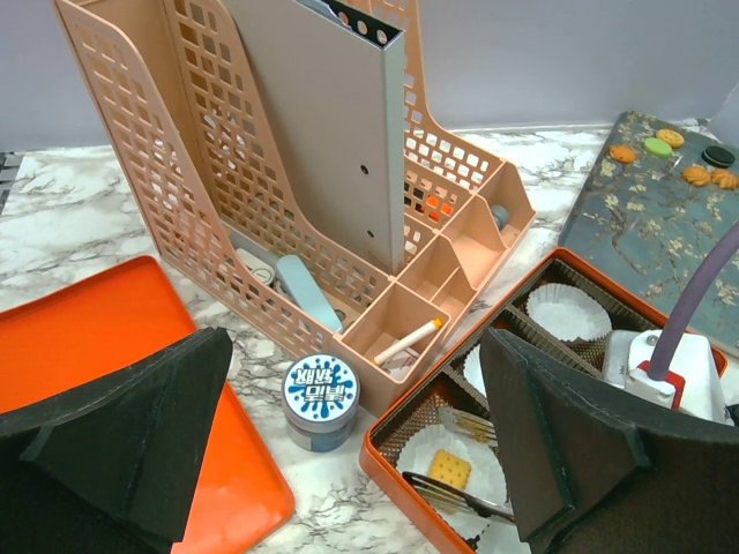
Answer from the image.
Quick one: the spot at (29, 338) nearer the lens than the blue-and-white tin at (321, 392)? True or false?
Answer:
False
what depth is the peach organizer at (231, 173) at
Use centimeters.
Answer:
Approximately 46.6 centimeters.
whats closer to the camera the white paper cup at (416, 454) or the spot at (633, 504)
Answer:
It looks like the spot at (633, 504) is nearer.
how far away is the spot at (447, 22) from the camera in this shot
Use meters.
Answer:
It's about 0.599 meters away.
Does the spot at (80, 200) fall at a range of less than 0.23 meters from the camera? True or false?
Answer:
False
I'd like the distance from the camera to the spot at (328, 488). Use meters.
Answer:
The camera is 0.386 meters from the spot at (328, 488).
